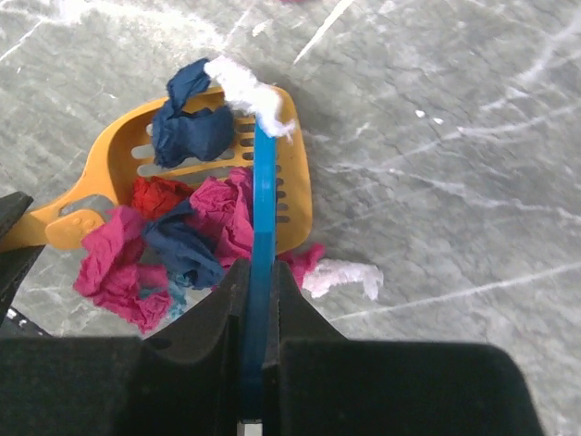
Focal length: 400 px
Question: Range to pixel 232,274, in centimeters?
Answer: 12.0 centimeters

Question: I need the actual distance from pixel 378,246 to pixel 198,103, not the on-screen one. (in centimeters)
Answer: 14.7 centimeters

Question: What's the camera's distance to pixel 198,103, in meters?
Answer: 0.186 meters

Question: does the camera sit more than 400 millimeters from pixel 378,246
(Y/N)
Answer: N

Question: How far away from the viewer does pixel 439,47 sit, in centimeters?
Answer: 20.6 centimeters

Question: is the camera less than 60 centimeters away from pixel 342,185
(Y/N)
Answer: Y

